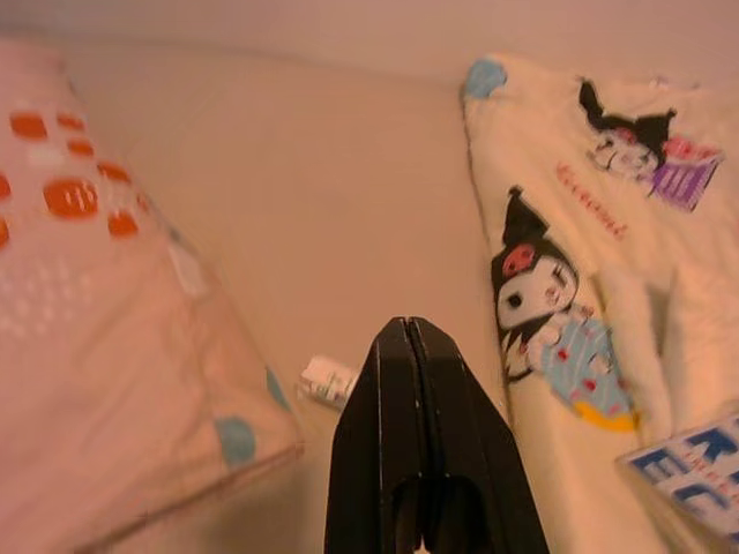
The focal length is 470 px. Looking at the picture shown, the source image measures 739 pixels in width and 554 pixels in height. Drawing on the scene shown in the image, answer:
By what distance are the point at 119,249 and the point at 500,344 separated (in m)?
0.369

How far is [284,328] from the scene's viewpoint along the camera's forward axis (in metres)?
0.458

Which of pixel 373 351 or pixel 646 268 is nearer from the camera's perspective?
pixel 373 351

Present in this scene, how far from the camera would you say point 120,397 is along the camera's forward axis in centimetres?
28.0

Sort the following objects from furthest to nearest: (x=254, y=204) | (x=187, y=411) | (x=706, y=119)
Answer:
(x=706, y=119)
(x=254, y=204)
(x=187, y=411)

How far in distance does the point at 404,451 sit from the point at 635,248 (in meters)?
0.634

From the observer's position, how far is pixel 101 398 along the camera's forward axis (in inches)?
10.88

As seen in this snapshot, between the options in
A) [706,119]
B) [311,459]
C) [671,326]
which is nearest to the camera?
[311,459]

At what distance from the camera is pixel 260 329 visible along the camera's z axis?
17.76 inches

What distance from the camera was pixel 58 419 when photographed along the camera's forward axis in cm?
26.5

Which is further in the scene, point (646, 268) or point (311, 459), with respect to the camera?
point (646, 268)

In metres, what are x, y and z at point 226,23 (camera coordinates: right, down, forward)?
(-0.264, -0.437, 0.826)

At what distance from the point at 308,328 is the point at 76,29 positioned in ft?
2.605

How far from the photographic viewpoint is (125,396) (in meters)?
0.281

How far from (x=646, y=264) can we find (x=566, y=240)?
0.128 m

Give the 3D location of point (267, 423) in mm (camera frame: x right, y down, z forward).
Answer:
(-72, 105, 313)

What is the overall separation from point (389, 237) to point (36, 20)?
80.4 centimetres

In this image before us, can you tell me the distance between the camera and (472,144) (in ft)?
2.361

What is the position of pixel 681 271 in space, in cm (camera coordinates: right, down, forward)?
(29.8, 0.4, 45.1)

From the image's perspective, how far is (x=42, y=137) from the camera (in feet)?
1.220

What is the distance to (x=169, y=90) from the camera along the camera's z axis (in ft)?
2.513

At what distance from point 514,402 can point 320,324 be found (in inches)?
7.89

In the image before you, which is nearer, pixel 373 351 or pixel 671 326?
pixel 373 351
